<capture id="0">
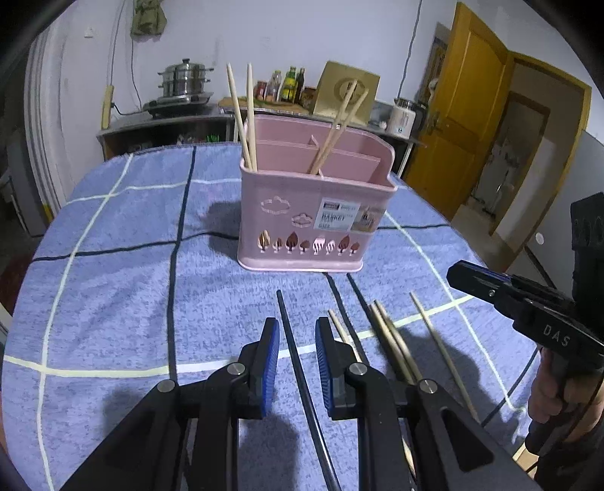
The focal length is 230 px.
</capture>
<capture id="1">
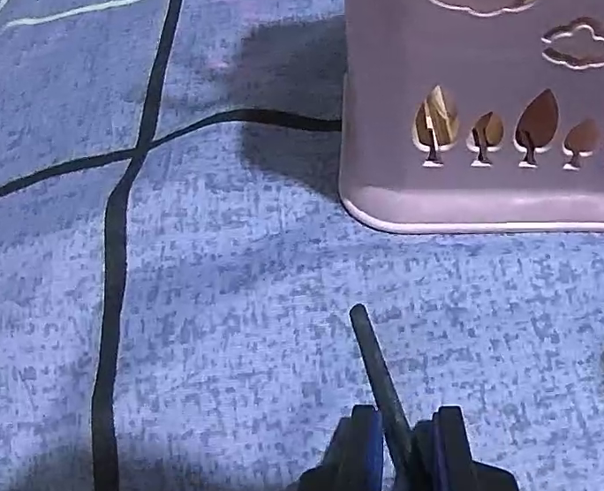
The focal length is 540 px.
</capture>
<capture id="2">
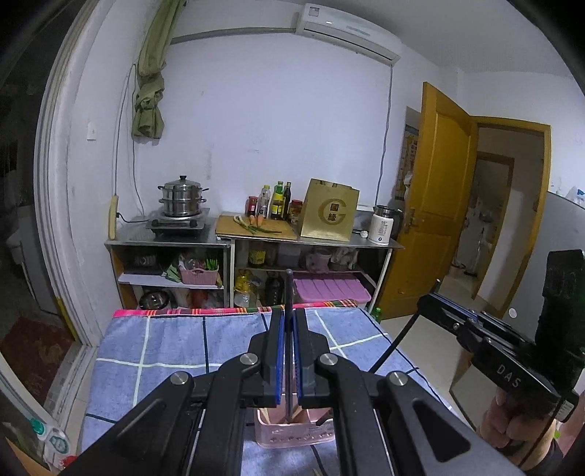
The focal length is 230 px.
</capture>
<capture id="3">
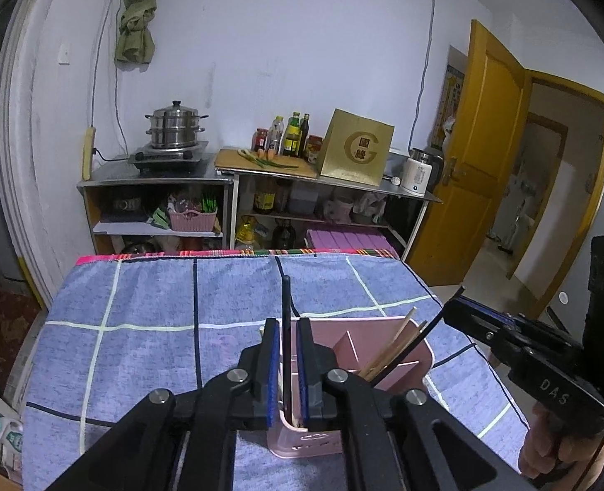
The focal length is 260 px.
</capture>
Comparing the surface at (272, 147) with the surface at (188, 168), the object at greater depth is the surface at (272, 147).
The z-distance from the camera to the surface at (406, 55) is 120 cm.
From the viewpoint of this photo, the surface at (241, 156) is 112 cm away.
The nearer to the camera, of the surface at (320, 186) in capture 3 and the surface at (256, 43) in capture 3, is the surface at (256, 43) in capture 3.
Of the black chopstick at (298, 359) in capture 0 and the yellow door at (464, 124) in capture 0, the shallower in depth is the black chopstick.
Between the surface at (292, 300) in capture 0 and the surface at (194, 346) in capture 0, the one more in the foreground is the surface at (194, 346) in capture 0.
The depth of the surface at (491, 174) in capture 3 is 137 cm.
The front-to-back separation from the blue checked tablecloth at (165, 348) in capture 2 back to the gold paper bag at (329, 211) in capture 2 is 75 cm.
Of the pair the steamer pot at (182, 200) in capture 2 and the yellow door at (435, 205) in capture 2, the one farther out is the yellow door.
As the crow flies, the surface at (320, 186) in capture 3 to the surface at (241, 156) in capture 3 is 57 cm.
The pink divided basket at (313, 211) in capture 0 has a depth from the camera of 20 cm.
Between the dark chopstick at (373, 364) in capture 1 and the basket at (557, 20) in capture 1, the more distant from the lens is the dark chopstick.
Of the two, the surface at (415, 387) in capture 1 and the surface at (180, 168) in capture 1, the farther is the surface at (180, 168) in capture 1.
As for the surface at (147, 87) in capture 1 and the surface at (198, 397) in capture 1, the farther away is the surface at (147, 87) in capture 1.
